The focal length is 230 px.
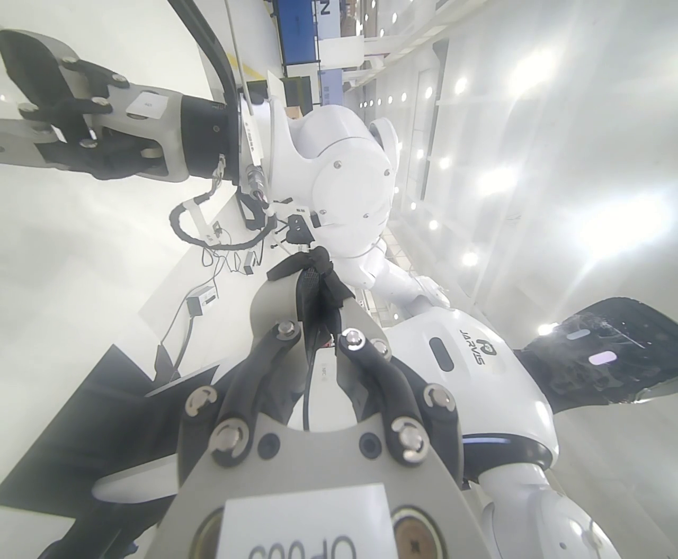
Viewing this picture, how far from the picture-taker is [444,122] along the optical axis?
495.6 centimetres

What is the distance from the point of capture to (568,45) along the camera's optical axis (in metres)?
2.875

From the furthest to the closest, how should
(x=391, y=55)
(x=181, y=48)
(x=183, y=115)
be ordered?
(x=391, y=55) > (x=181, y=48) > (x=183, y=115)

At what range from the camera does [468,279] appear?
15.690 ft

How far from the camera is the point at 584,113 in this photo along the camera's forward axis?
278.9 centimetres

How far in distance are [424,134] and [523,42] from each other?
7.477ft

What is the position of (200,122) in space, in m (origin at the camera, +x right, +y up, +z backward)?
(-0.089, 0.110, -0.167)

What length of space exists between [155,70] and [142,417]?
839 millimetres

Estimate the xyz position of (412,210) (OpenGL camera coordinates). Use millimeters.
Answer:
(2300, 1773, -6255)

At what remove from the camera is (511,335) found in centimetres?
399.4

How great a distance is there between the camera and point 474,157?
4.339m

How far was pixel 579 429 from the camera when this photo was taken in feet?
9.523

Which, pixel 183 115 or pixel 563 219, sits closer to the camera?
pixel 183 115

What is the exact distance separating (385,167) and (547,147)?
453.6 cm

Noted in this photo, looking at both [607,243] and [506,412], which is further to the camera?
[607,243]

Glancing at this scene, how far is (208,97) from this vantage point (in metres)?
0.641

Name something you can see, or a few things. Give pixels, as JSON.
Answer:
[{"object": "thin black zip tie", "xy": [306, 387]}]

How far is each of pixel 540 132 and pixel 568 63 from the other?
71.4cm
